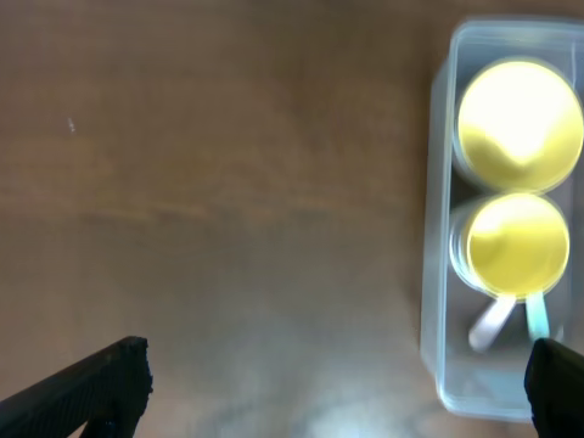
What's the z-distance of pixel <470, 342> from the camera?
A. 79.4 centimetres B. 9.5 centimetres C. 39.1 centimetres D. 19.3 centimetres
C
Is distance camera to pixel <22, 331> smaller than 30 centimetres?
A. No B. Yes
A
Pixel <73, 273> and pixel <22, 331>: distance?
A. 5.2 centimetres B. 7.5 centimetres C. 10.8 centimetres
B
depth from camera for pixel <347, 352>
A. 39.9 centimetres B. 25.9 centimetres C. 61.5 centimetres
A
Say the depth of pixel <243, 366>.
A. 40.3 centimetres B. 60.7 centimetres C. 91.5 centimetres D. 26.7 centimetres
A
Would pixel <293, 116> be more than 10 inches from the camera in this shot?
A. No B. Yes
B
